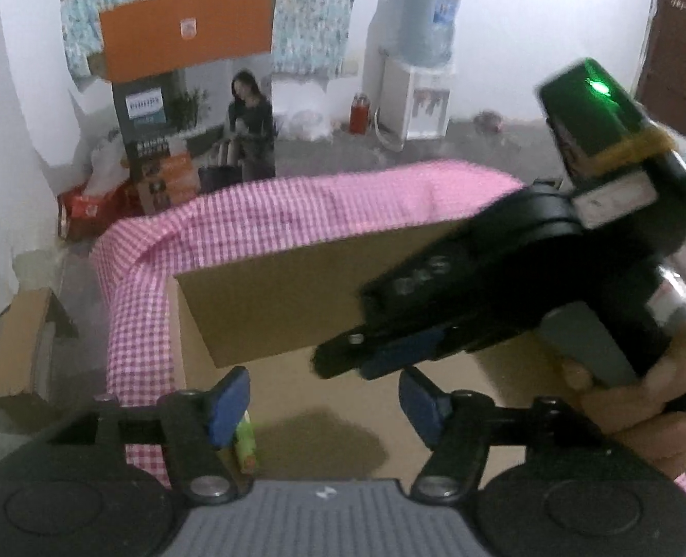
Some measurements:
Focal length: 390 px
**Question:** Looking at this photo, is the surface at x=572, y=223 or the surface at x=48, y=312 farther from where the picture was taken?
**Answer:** surface at x=48, y=312

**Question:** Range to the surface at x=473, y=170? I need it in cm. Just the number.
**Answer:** 57.4

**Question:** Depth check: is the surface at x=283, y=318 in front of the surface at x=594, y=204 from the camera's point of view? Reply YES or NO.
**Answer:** NO

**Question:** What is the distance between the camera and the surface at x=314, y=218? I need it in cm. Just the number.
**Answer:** 45.0

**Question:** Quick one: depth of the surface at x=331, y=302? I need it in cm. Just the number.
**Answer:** 30.3

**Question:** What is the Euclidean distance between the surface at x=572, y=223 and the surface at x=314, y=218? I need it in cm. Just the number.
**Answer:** 36.7

